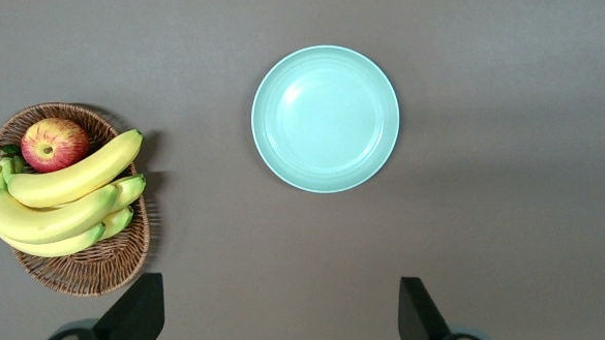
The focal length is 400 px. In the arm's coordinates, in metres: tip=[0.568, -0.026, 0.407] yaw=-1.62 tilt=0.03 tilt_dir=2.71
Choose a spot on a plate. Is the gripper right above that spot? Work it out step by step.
Plate: pixel (325, 118)
Going straight down, the gripper lands at: (303, 160)
Error right in the image ≈ 0.032 m
Error up in the image ≈ 0.059 m
Image right, in the arm's axes = (cos(yaw), sin(yaw)) = (cos(-1.62), sin(-1.62)) = (-0.049, -0.999)
Image up, in the arm's axes = (-sin(yaw), cos(yaw)) = (0.999, -0.049)
Move = error right · image right + error up · image up = 0.032 · (-0.049, -0.999) + 0.059 · (0.999, -0.049) = (0.057, -0.035) m
New position = tip + move = (0.568, -0.026) + (0.057, -0.035) = (0.625, -0.061) m
Length of the move = √(0.057² + (-0.035)²) = 0.067 m
Lined up (within 0.02 m)? 0.067 ≥ 0.02, so no
